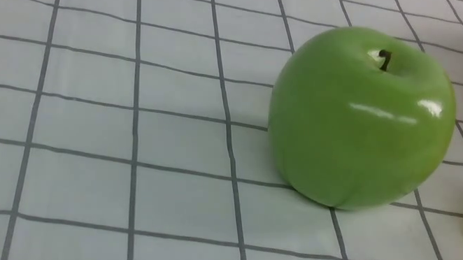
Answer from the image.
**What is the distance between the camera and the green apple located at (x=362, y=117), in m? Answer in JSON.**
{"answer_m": 0.254}

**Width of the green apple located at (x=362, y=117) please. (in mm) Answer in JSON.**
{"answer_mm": 77}

